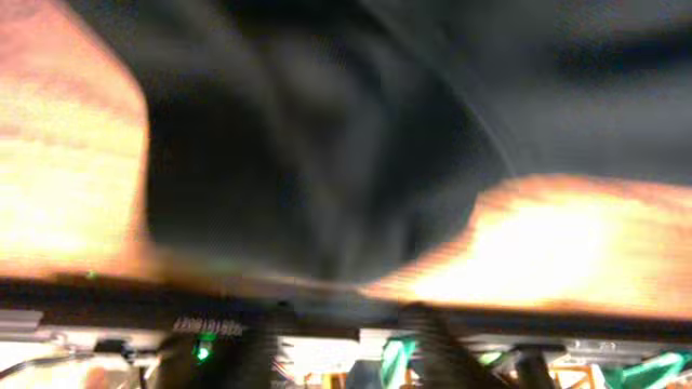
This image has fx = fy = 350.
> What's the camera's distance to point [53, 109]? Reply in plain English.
Close to 124 mm.
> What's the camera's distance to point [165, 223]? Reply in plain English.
Close to 176 mm.
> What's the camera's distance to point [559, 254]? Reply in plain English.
Close to 208 mm.
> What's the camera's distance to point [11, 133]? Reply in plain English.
Close to 131 mm.
